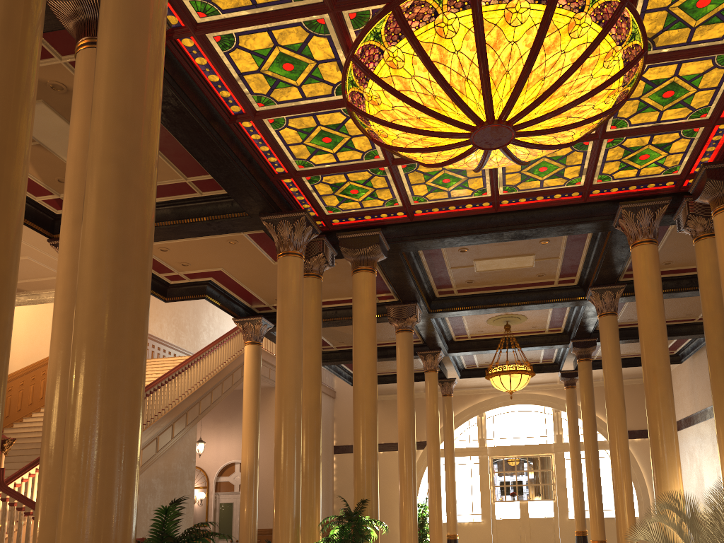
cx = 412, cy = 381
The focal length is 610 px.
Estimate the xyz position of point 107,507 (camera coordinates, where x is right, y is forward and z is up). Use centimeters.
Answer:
(-142, 290, -59)

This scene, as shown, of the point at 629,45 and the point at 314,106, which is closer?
the point at 629,45

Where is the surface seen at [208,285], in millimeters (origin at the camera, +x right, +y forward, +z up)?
(-3815, 11521, 1781)

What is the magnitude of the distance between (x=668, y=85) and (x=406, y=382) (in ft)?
23.0

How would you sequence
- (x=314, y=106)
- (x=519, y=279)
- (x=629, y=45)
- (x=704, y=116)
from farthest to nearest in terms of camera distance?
(x=519, y=279), (x=704, y=116), (x=314, y=106), (x=629, y=45)

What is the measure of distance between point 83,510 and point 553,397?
72.7 feet

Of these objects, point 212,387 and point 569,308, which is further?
point 212,387

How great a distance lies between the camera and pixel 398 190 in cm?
829

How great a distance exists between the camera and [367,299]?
884 cm

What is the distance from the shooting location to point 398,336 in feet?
40.2

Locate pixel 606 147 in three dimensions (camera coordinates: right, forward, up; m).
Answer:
(2.35, 7.49, 2.84)

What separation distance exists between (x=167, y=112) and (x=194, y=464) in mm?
9668

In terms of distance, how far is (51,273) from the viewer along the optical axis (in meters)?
11.2

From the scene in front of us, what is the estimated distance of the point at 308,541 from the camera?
8.33 metres

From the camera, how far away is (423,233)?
927 centimetres

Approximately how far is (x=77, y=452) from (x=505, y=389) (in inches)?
475

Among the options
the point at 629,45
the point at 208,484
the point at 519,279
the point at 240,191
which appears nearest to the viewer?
the point at 629,45

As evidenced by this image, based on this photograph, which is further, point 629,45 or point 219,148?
point 219,148

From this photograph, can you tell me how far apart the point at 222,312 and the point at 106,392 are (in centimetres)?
2236

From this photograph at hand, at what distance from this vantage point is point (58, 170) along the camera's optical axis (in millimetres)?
7561

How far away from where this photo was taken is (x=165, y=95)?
5809mm

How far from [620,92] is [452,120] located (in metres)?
1.73

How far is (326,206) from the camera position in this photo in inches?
342
